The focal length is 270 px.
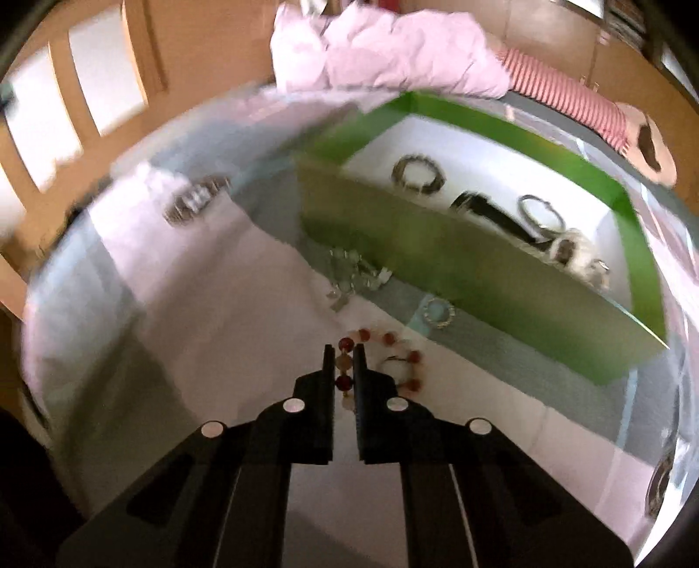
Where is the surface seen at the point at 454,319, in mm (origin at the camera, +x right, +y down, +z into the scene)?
(71, 22, 165)

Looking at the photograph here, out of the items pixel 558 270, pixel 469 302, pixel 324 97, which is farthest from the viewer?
pixel 324 97

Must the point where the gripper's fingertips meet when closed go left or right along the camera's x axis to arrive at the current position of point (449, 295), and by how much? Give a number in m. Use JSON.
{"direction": "right", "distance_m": 0.066}

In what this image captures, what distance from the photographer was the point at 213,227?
0.203 meters

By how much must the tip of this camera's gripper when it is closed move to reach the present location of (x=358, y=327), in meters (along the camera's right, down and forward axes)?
(0.007, -0.010, 0.035)

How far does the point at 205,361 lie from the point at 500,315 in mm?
189

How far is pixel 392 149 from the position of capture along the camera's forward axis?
0.851 feet

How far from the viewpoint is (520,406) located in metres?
0.128

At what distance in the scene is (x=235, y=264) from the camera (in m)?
0.193

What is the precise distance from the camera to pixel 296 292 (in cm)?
17.9

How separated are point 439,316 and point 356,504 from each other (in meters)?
0.125

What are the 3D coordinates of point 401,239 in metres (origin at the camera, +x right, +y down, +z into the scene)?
(0.033, -0.026, 0.153)

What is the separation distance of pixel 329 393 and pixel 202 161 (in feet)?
1.142

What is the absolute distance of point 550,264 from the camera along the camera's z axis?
0.330ft

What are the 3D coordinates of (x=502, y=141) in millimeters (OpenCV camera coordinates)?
(169, -155, 224)

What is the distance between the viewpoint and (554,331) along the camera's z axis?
0.126 m

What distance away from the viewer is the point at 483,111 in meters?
0.213

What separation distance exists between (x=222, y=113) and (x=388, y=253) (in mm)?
477

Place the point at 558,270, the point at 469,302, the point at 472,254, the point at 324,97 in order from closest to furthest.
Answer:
the point at 558,270, the point at 472,254, the point at 469,302, the point at 324,97

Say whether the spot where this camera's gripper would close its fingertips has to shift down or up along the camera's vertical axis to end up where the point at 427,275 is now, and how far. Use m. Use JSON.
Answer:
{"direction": "up", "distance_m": 0.043}

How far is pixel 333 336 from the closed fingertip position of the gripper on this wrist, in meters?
0.034

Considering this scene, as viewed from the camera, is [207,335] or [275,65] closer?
[207,335]

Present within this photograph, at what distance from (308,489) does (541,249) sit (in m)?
0.249

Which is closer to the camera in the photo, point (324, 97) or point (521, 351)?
point (521, 351)

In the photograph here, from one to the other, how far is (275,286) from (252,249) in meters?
0.042

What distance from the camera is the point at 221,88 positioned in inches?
15.73

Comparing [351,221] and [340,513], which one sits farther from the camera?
[351,221]
